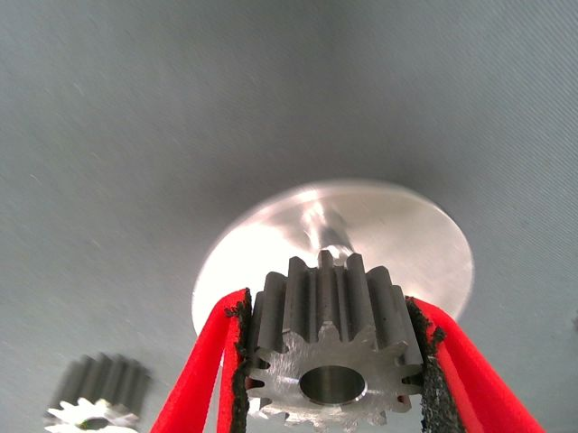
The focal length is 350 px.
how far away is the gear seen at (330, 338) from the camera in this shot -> about 0.073 m
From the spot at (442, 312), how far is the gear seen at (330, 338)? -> about 0.029 m
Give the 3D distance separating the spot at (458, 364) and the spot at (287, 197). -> about 0.085 m
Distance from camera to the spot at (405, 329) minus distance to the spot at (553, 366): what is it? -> about -0.163 m
